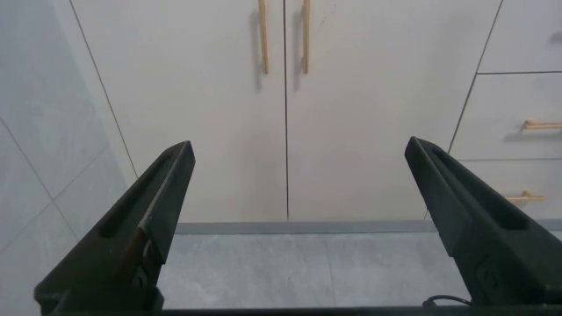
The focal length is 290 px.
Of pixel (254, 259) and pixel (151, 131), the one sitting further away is pixel (254, 259).
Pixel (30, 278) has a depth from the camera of 18.4 inches.
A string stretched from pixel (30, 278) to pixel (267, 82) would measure 21.6 inches.
